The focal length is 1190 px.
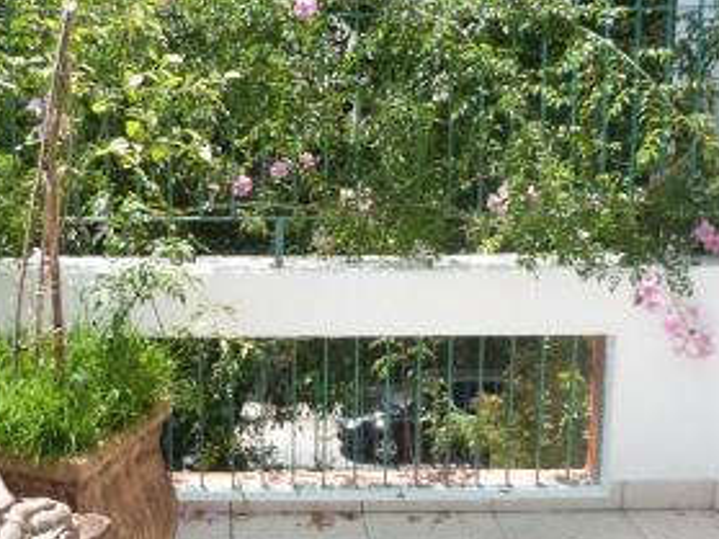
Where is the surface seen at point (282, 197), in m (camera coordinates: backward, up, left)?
(-3.81, 0.23, 0.25)

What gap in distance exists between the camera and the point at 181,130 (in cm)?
323

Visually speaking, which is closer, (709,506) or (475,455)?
(709,506)

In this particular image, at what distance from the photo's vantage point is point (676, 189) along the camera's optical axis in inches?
150

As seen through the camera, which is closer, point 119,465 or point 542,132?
point 119,465

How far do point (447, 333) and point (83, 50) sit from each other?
1.46 m

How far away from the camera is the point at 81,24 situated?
3.07 m

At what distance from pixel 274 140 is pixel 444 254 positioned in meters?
0.66

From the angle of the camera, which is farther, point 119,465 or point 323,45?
point 323,45

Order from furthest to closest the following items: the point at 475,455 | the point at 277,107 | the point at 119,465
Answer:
1. the point at 475,455
2. the point at 277,107
3. the point at 119,465

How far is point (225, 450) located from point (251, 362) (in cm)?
37

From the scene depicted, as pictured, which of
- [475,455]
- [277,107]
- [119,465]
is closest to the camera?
[119,465]

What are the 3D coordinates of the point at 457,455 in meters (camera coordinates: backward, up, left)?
(-5.16, -0.79, -0.41)

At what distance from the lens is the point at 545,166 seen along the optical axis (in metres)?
3.70

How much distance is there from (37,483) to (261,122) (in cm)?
131

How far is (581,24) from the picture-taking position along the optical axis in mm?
3759

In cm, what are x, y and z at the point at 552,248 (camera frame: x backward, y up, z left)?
(-371, 6, -58)

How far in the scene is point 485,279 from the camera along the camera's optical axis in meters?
3.78

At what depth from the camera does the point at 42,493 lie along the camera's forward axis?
9.36 feet

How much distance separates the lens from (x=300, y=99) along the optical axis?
3.62 m

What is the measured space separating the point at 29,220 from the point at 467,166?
1.42 meters

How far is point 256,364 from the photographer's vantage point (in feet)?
15.4

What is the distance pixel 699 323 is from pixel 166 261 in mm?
1680
